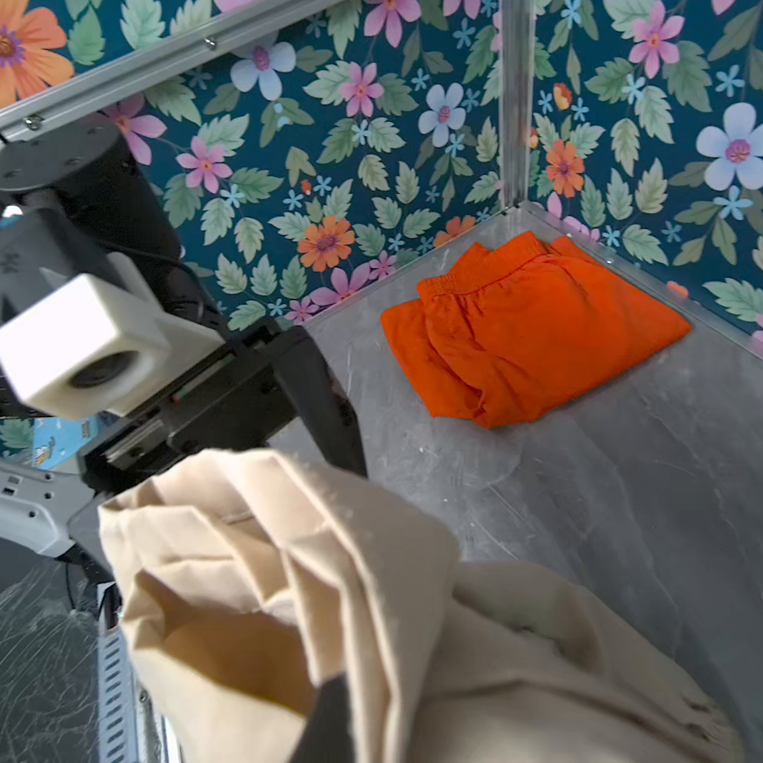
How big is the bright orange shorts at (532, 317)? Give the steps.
True span ≈ 32.0 cm
Edges: (413, 385), (612, 272)
Apparent span = √((612 − 413)² + (385 − 272)²) = 229 px
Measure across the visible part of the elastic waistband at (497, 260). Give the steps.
True span ≈ 19.8 cm
Edges: (419, 294), (541, 242)
Apparent span = √((541 − 419)² + (294 − 242)²) = 133 px
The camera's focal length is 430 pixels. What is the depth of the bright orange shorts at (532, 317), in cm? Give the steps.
Distance from the camera = focal length × true span ÷ apparent span = 430 × 32.0 ÷ 229 = 60.1 cm
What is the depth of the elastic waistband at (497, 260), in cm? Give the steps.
Distance from the camera = focal length × true span ÷ apparent span = 430 × 19.8 ÷ 133 = 64.0 cm
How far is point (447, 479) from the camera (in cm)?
51.9
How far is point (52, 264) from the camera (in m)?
0.11
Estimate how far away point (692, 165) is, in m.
0.53
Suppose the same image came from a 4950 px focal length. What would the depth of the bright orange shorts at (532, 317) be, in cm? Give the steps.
Distance from the camera = focal length × true span ÷ apparent span = 4950 × 32.0 ÷ 229 = 691.7 cm
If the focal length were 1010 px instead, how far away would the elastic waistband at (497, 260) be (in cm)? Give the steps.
Distance from the camera = focal length × true span ÷ apparent span = 1010 × 19.8 ÷ 133 = 150.4 cm
